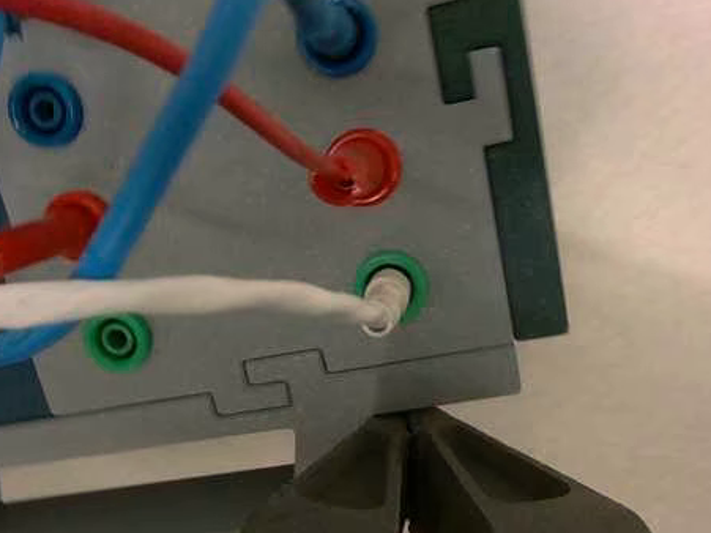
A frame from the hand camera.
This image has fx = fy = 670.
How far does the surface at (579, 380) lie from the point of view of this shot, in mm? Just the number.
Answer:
213
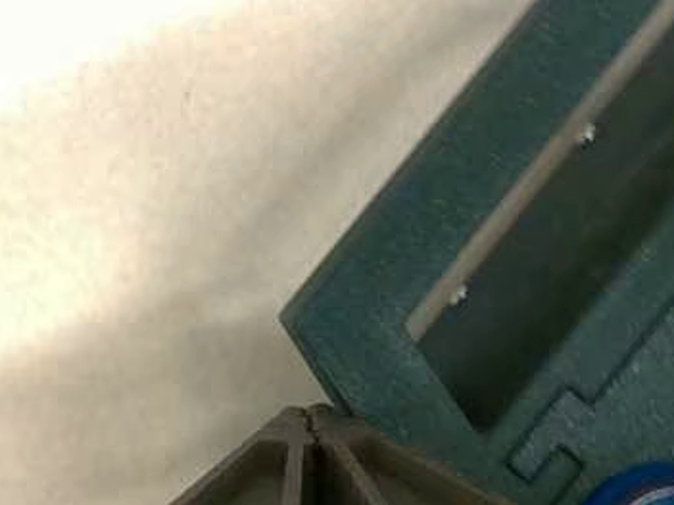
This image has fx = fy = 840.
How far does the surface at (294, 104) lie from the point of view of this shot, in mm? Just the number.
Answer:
211
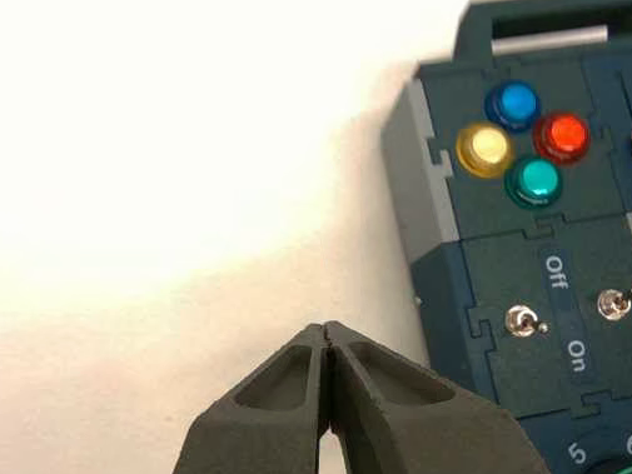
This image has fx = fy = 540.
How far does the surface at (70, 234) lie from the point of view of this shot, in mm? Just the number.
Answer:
361
